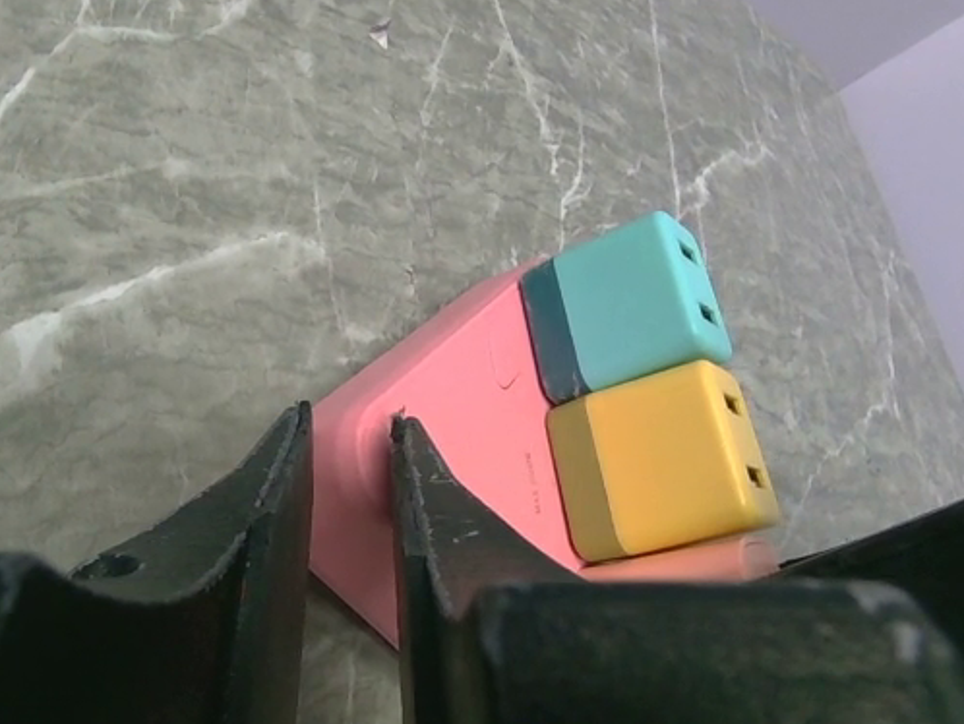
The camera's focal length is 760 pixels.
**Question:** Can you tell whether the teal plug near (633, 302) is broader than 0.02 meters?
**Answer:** Yes.

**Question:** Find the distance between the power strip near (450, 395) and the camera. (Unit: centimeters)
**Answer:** It's 18 centimeters away.

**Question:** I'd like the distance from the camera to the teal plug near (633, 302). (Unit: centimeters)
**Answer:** Somewhere near 19 centimeters.

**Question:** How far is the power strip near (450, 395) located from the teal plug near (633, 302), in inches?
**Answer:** It comes to 2 inches.

